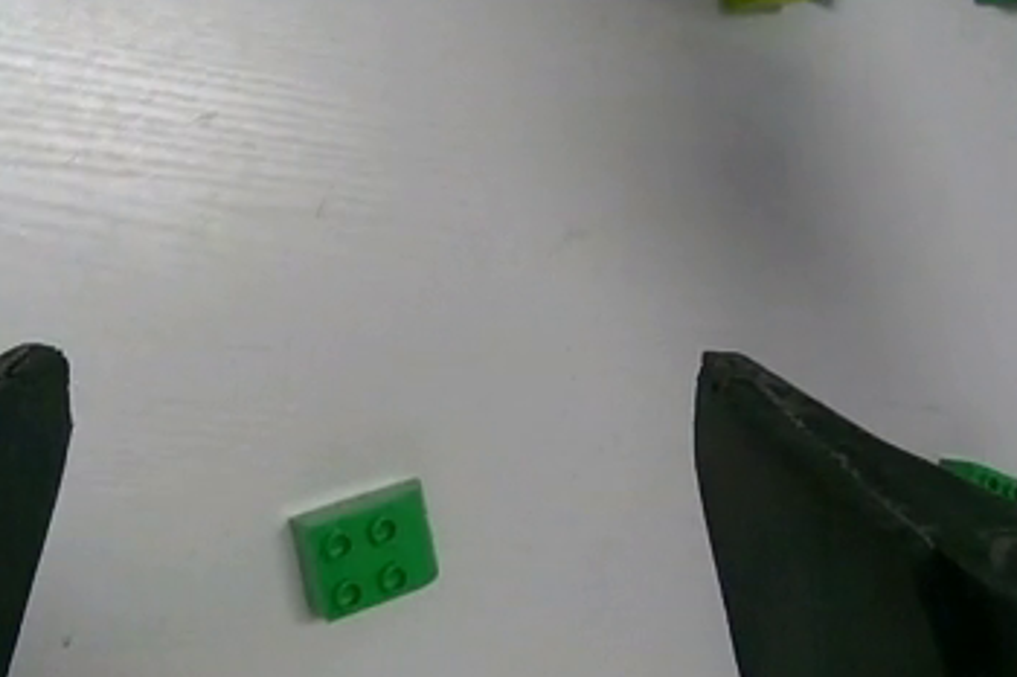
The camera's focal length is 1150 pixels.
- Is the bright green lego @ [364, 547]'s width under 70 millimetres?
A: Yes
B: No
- A
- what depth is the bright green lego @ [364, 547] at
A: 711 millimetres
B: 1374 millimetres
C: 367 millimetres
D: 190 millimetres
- C
